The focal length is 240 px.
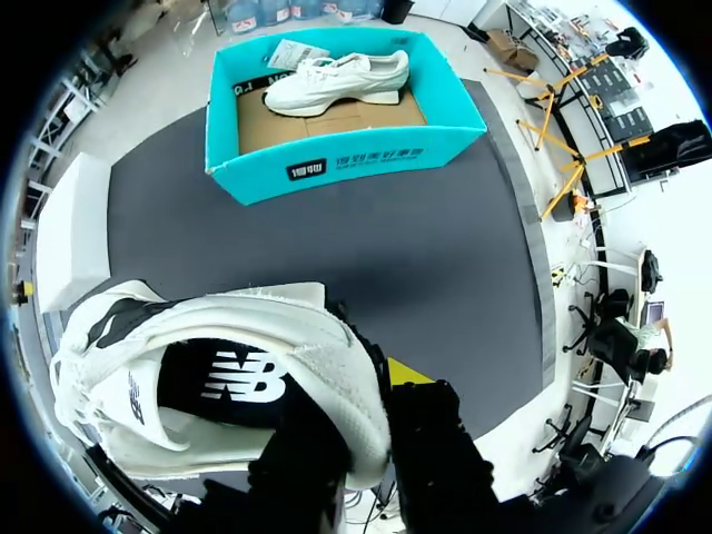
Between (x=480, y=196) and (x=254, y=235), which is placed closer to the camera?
(x=254, y=235)

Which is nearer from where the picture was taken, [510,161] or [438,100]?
[438,100]

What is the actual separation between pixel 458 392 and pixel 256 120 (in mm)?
716

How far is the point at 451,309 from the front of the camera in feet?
1.444

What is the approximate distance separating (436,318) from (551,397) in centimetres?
233.1

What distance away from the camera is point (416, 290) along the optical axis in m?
0.424

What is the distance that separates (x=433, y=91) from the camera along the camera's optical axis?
0.354 m

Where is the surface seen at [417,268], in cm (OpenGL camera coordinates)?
(8.4, 1.0, -42.5)

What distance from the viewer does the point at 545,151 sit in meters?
1.534

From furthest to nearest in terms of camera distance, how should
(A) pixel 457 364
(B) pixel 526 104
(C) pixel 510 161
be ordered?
(B) pixel 526 104 > (C) pixel 510 161 > (A) pixel 457 364

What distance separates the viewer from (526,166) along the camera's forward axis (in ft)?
4.760

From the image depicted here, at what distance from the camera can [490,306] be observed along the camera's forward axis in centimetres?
46.2

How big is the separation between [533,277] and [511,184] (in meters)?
0.243

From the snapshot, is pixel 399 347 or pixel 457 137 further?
pixel 399 347

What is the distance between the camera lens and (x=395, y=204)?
0.416 m

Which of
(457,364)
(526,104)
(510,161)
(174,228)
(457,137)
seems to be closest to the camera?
(457,137)

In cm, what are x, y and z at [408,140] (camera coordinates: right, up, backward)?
(5.2, 19.0, -29.2)

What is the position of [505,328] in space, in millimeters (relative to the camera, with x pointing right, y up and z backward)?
(313, -129, -473)

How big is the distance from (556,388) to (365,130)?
2.665 meters

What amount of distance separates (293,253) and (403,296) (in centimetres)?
20.8

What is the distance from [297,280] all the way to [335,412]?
335 mm

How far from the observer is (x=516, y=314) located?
48.1 centimetres

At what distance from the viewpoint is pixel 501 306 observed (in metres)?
0.469
